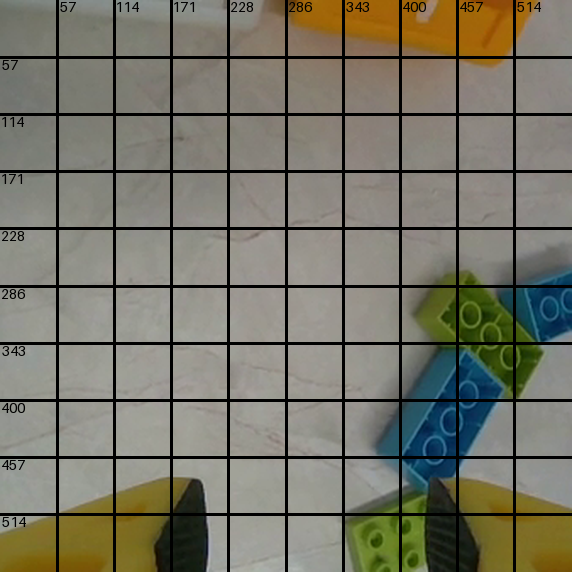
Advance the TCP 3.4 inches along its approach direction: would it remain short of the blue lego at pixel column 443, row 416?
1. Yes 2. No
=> 1
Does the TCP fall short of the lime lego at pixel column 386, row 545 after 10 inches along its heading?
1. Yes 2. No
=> 2
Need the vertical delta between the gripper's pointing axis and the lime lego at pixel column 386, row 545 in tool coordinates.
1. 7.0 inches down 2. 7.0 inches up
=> 1
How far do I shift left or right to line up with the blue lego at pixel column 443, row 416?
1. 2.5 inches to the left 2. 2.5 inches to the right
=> 2
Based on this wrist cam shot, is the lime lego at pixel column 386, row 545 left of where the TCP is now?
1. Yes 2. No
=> 2
